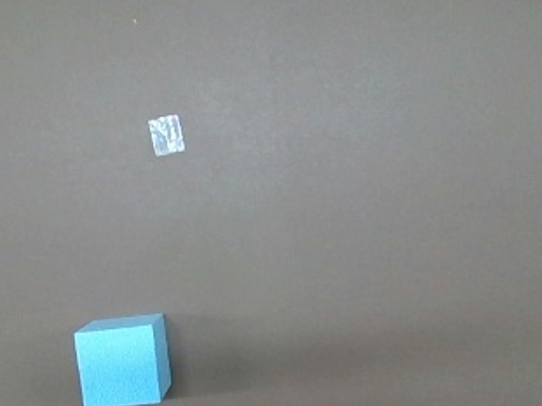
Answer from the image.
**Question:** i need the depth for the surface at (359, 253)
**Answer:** 54.7 centimeters

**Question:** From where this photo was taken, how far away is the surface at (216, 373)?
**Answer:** 54.5 centimeters

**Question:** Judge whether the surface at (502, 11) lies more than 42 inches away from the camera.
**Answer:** Nope

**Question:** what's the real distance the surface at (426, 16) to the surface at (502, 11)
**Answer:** 5.8 centimeters

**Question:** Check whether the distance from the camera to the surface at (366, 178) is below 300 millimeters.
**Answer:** Nope

